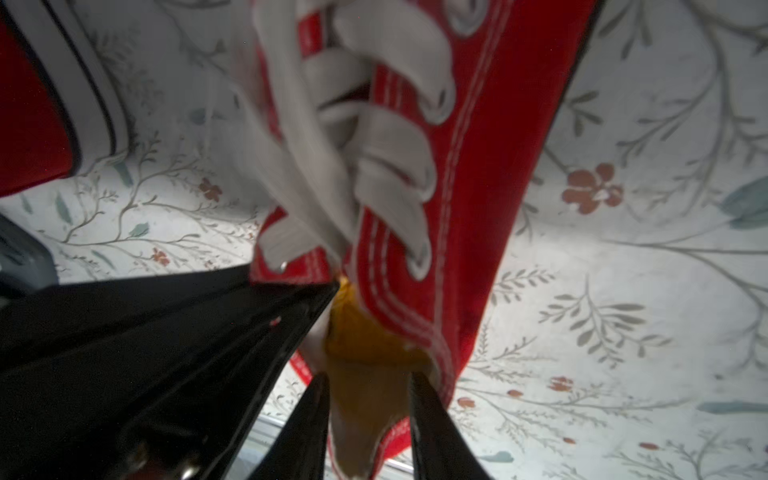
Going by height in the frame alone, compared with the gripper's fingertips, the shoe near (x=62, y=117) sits higher.
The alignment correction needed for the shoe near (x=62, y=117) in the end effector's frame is 140 millimetres left and 78 millimetres up.
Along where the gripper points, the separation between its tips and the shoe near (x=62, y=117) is 66 millimetres.
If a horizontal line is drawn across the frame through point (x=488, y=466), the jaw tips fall above it.
